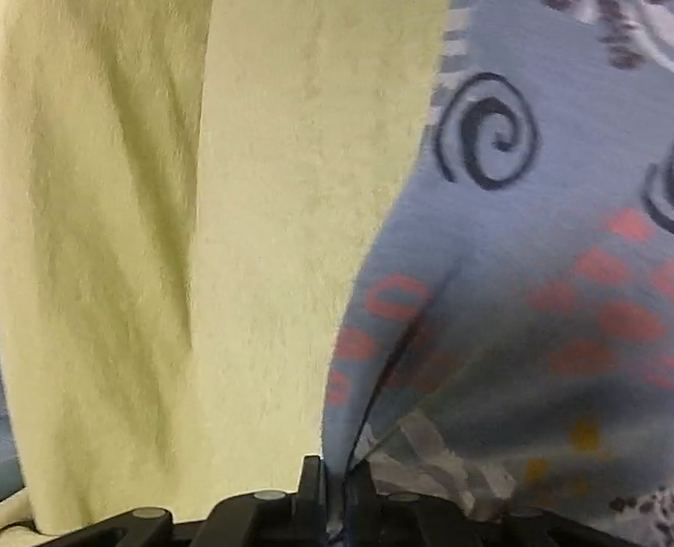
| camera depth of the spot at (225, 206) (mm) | 375 |
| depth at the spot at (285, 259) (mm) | 322 |
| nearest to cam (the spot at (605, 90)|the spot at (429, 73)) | spot at (605, 90) |
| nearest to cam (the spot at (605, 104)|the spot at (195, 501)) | spot at (605, 104) |
